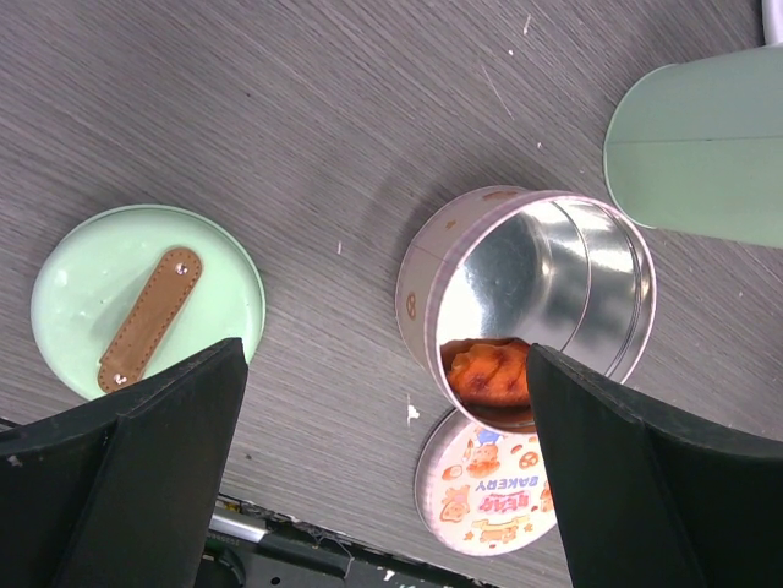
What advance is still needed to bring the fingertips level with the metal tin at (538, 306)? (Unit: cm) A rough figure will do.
12cm
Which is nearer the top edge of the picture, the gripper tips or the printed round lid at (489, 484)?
the gripper tips
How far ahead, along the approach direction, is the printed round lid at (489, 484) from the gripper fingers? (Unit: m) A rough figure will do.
0.03m
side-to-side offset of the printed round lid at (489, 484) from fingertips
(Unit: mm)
71mm right
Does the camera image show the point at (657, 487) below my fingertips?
yes
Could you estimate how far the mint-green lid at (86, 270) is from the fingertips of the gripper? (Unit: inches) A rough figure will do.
6in
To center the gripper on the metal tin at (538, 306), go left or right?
right
